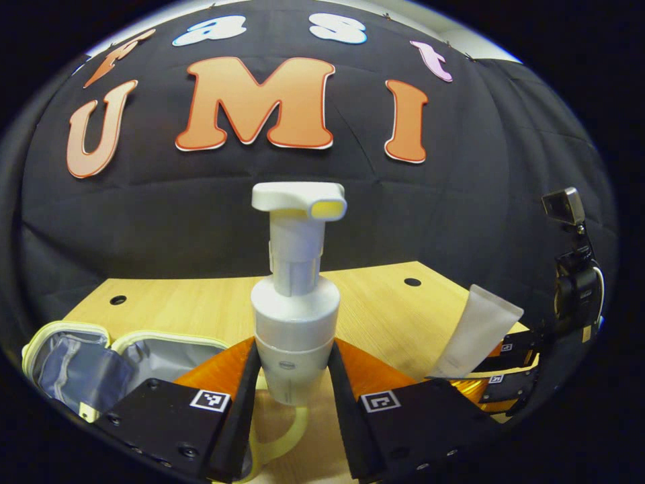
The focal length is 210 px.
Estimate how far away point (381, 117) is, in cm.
48.6
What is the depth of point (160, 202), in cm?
48.3
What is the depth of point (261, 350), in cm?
10.8
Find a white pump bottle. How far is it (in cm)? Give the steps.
Position in the image: (294, 296)
Opposite edges: (251, 293), (339, 294)
Size in pixels = √((339 - 251)² + (294 - 293)²) = 88 px
Physical size ≈ 4.2 cm
Distance = focal length · physical size / size in pixels = 210 · 4.2 / 88 = 10.0 cm
